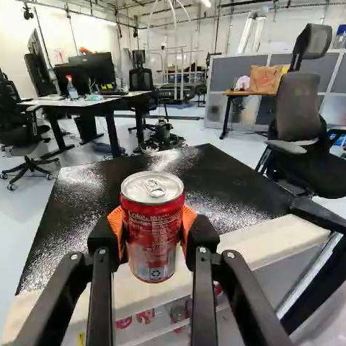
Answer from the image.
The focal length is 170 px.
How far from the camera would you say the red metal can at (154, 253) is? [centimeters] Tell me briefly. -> Around 15.7 centimetres.
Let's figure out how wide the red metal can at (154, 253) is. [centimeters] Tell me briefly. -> 4.9 centimetres
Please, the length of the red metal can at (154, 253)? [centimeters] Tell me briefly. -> Looks like 11.2 centimetres.
